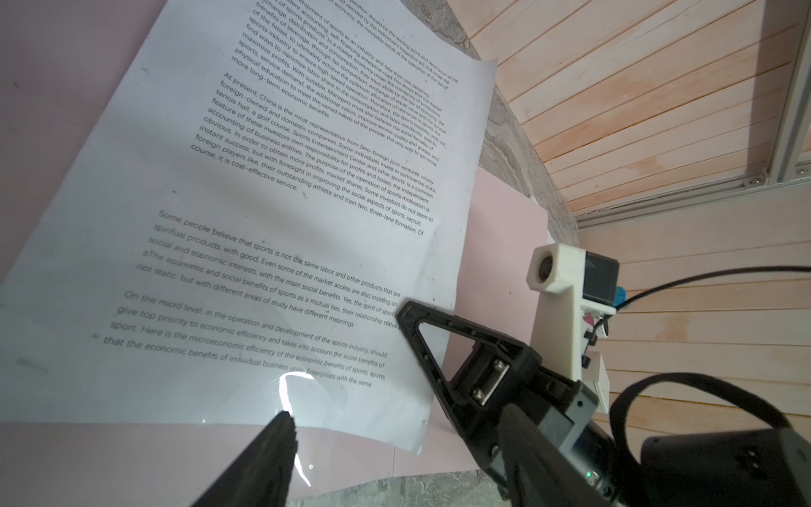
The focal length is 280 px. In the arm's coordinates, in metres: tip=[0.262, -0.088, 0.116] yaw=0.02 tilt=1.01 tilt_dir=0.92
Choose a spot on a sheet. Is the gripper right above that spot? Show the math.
Sheet: pixel (260, 203)
Going straight down, the gripper lands at: (268, 391)
Error right in the image ≈ -0.020 m
Error up in the image ≈ 0.101 m
Image right, in the arm's axes = (cos(yaw), sin(yaw)) = (cos(0.02), sin(0.02)) = (1.000, 0.020)
Image up, in the arm's axes = (-sin(yaw), cos(yaw)) = (-0.020, 1.000)
Move = error right × image right + error up × image up = -0.020 × (1.000, 0.020) + 0.101 × (-0.020, 1.000) = (-0.022, 0.101) m
Goal = tip + move = (0.262, -0.088) + (-0.022, 0.101) = (0.240, 0.013) m
Distance to move = √((-0.022)² + 0.101²) = 0.103 m
Lined up (within 0.02 m)? 0.103 ≥ 0.02, so no
